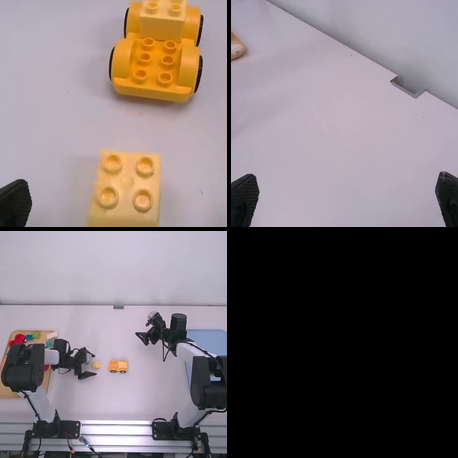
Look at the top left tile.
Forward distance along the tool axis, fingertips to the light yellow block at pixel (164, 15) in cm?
~9.9 centimeters
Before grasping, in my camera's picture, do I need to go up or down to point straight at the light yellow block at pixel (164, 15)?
up
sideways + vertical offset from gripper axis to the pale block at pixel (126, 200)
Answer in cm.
left by 0.6 centimeters and down by 0.8 centimeters
